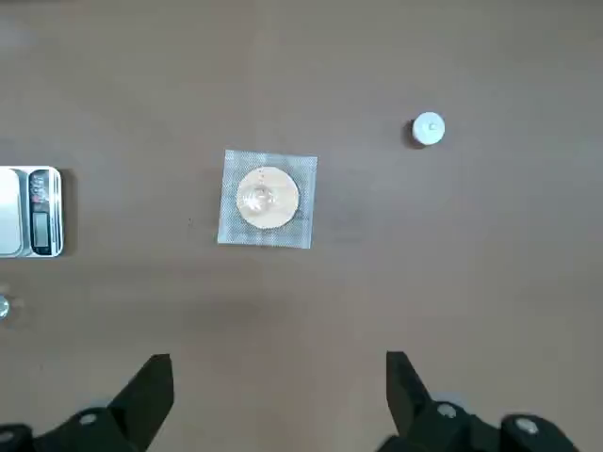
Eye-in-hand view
### In the wrist cam, what up/down offset separates the end effector's pointing axis from the round tan disc at [267, 193]? [millimetres]
61 mm up.

### How much reach is still needed along the approach axis to get level with the round tan disc at [267, 193]? [millimetres]
I'd say 343 mm.

### How far apart sideways are the gripper tips and the round tan disc at [267, 193], and in what direction? [millimetres]
40 mm left or so.

